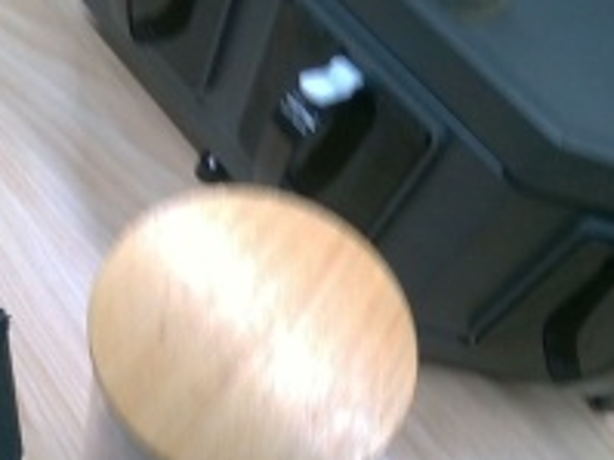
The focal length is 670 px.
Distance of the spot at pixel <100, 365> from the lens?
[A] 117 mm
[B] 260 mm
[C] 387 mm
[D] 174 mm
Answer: [A] 117 mm
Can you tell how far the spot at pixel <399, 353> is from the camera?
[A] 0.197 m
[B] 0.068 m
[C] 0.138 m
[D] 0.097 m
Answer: [C] 0.138 m
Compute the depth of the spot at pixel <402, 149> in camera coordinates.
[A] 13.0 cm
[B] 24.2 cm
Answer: [B] 24.2 cm
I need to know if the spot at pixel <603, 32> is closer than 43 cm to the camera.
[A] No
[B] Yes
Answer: [B] Yes
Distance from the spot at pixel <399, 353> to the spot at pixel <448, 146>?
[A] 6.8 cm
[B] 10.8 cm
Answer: [B] 10.8 cm
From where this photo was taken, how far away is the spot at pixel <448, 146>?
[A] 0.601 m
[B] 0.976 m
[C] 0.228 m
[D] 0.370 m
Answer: [C] 0.228 m
